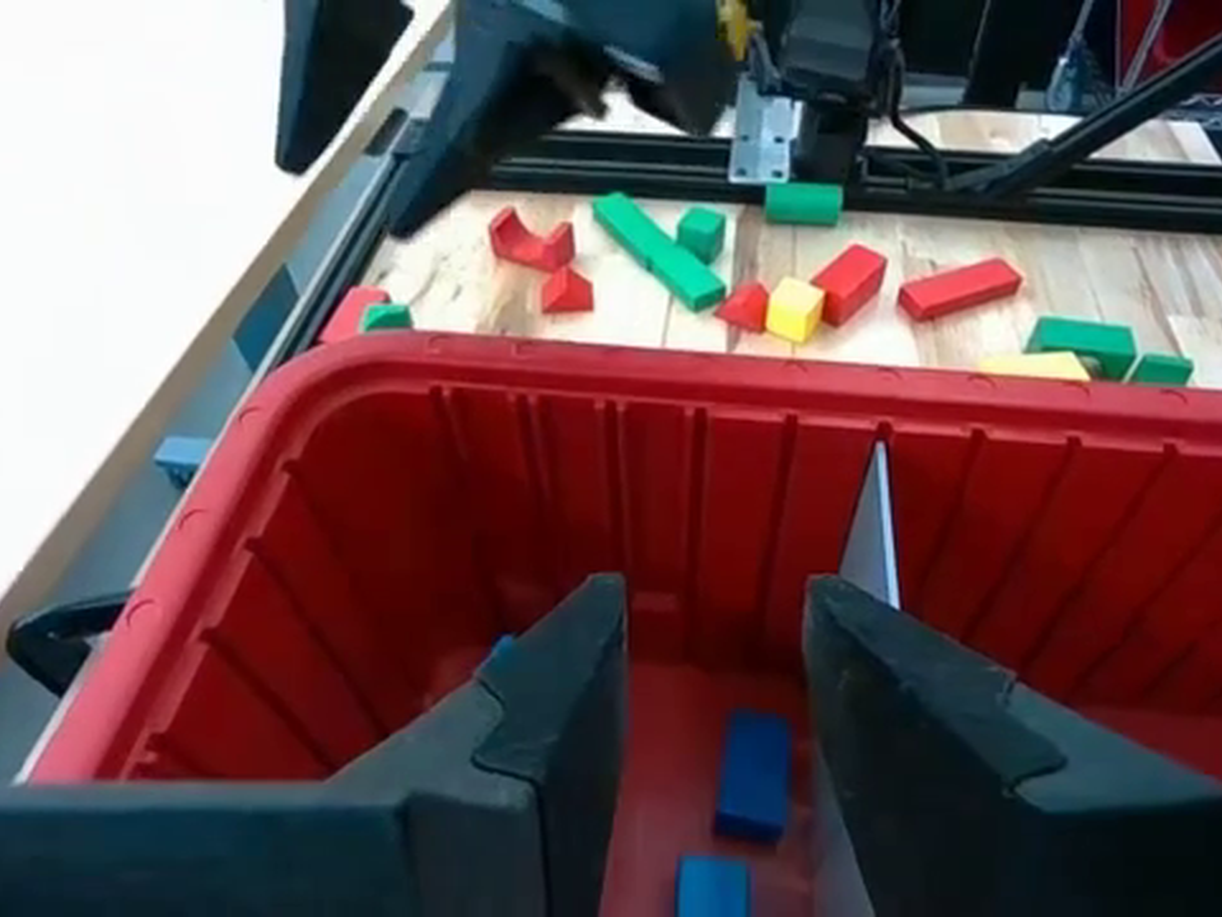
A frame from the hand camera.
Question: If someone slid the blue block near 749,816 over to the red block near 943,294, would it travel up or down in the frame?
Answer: Up.

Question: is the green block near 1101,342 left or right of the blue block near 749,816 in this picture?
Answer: Right.

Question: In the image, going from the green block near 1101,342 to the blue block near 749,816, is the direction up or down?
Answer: Down.

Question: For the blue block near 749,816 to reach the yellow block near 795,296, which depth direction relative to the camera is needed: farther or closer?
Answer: Farther.

